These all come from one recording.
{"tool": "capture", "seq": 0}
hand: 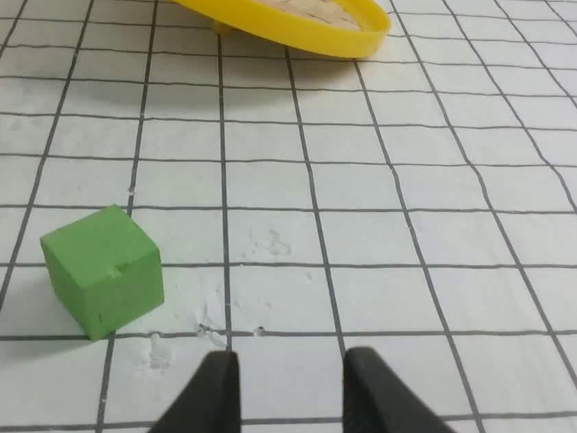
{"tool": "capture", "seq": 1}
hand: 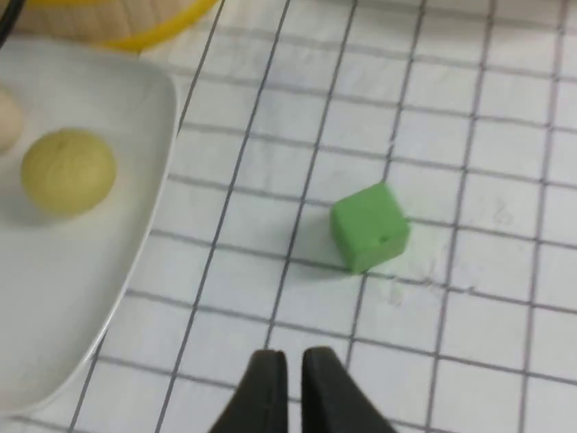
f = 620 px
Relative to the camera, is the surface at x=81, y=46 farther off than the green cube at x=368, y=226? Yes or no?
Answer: yes
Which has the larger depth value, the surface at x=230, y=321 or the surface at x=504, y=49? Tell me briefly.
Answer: The surface at x=504, y=49 is the farther one.
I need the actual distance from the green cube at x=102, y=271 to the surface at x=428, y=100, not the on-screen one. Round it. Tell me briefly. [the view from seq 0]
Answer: approx 10 inches
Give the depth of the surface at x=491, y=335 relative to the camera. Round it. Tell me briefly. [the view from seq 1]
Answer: The surface at x=491, y=335 sits about 14 inches away.
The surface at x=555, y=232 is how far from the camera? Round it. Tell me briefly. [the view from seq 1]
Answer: Roughly 15 inches.
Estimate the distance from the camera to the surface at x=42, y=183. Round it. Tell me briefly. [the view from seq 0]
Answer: Looks like 12 inches.
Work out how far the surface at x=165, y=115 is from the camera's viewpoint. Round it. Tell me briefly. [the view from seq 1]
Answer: The surface at x=165, y=115 sits about 16 inches away.
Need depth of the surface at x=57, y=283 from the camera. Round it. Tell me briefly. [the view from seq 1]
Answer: I'd estimate 14 inches.
